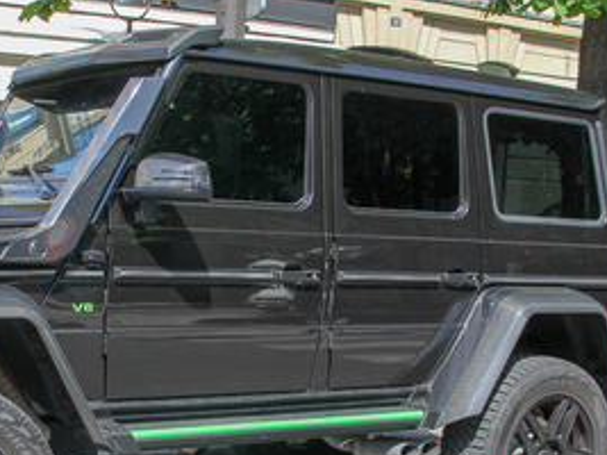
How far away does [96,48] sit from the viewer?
451 centimetres

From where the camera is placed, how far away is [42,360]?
3.72 metres

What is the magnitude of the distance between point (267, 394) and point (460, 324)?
1.03 meters

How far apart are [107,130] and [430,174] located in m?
1.54

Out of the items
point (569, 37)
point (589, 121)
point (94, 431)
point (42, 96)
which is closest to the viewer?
point (94, 431)

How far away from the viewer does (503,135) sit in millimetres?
5248

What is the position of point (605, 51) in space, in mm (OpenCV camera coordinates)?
(2768, -1606, 10839)

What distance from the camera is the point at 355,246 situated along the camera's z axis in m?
4.62

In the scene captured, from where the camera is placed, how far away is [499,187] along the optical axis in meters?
5.19

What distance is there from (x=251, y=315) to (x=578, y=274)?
1.90 metres

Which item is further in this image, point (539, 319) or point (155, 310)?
point (539, 319)

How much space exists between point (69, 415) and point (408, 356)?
1617mm

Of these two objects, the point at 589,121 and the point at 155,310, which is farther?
the point at 589,121

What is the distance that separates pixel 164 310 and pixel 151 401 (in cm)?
35

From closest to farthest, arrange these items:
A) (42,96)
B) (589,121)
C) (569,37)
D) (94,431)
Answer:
(94,431) → (42,96) → (589,121) → (569,37)

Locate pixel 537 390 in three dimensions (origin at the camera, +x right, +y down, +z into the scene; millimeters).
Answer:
(1026, 720, 5012)

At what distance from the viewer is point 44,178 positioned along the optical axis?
4.29 meters

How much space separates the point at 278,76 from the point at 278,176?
39cm

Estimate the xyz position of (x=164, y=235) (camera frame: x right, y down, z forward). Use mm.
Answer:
(-509, 29, 4095)

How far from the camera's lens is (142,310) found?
4.05m

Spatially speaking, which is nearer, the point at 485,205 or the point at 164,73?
the point at 164,73

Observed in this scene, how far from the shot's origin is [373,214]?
4.70m

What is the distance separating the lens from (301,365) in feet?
14.8
